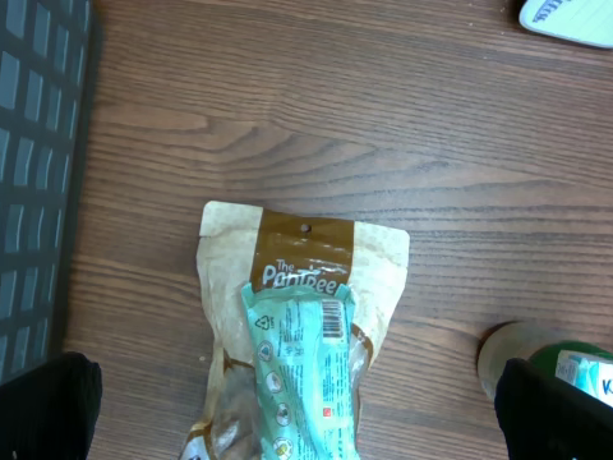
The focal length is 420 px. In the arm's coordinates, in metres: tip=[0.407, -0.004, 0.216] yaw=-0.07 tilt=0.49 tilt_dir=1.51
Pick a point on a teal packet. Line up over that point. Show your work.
Teal packet: at (299, 318)
Going straight down, the gripper lands at: (293, 292)
Gap right in the picture: about 0.004 m
Gap up in the picture: about -0.016 m
Picture right, in the arm's axes = (cos(yaw), sin(yaw)) = (cos(-0.07), sin(-0.07)) = (0.998, -0.070)
Picture up, in the arm's axes = (-sin(yaw), cos(yaw)) = (0.070, 0.998)
Move = gap right * picture right + gap up * picture up = 0.004 * (0.998, -0.070) + (-0.016) * (0.070, 0.998) = (0.003, -0.016) m
New position = tip + move = (0.407, -0.004) + (0.003, -0.016) = (0.410, -0.020) m
Length of the move = sqrt(0.003^2 + (-0.016)^2) = 0.016 m
Lined up before the move (within 0.02 m)? 0.016 < 0.02, so yes
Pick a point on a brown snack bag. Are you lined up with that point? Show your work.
Brown snack bag: at (268, 248)
Going straight down, the gripper lands at: (293, 292)
Gap right in the picture: about -0.018 m
Gap up in the picture: about 0.029 m
Picture right, in the arm's axes = (cos(yaw), sin(yaw)) = (cos(-0.07), sin(-0.07)) = (0.998, -0.070)
Picture up, in the arm's axes = (-sin(yaw), cos(yaw)) = (0.070, 0.998)
Move = gap right * picture right + gap up * picture up = -0.018 * (0.998, -0.070) + 0.029 * (0.070, 0.998) = (-0.016, 0.030) m
New position = tip + move = (0.407, -0.004) + (-0.016, 0.030) = (0.391, 0.026) m
Length of the move = sqrt((-0.016)^2 + 0.030^2) = 0.034 m
Lined up (within 0.02 m)? 0.034 >= 0.02, so no
